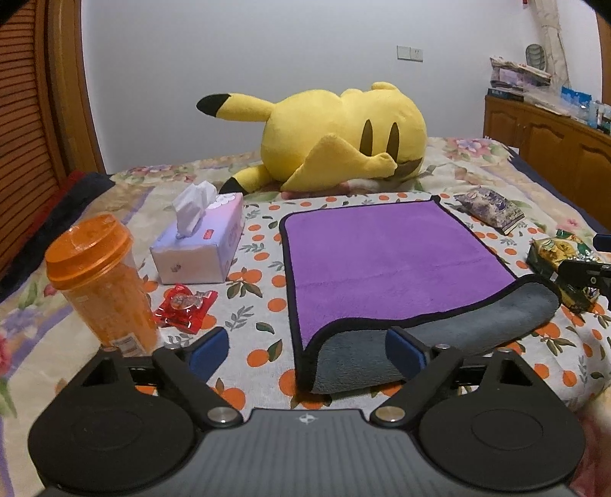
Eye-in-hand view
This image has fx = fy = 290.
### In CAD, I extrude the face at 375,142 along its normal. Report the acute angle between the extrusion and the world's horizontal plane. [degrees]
15

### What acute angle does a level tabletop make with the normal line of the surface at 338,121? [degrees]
38

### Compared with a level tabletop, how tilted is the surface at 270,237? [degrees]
0

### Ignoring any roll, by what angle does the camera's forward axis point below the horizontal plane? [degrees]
32

